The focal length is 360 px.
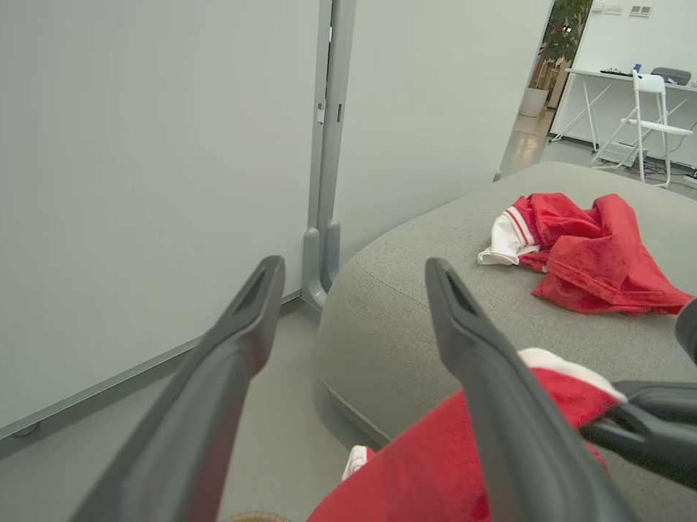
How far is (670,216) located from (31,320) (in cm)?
118.7

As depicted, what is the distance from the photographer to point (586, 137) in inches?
135.19

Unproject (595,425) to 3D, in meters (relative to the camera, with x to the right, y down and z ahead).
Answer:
(0.076, 0.051, 0.108)

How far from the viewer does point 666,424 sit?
0.338 feet

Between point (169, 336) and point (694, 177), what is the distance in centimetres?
419.5

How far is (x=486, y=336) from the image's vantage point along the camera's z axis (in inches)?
3.04

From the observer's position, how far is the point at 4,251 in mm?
398

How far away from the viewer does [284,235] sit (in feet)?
2.388

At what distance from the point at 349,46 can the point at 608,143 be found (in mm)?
3364

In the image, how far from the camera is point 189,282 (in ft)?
1.994

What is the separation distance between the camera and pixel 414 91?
2.711ft

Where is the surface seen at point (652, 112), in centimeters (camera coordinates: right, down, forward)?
(247.3, -120.7, 276.0)

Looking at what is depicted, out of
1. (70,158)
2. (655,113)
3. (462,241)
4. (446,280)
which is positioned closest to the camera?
(446,280)

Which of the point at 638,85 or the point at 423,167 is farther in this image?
the point at 638,85

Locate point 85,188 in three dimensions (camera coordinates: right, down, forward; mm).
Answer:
(-332, -92, 433)

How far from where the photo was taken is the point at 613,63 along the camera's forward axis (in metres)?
3.120

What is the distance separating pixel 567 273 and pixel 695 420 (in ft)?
1.036

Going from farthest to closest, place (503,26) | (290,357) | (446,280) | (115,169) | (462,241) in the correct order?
1. (503,26)
2. (290,357)
3. (462,241)
4. (115,169)
5. (446,280)

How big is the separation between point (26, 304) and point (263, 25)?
19.85 inches

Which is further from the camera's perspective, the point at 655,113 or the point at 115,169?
the point at 655,113

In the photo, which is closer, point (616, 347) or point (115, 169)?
point (616, 347)

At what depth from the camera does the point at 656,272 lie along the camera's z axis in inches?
16.47

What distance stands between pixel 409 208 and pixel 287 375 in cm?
59.6
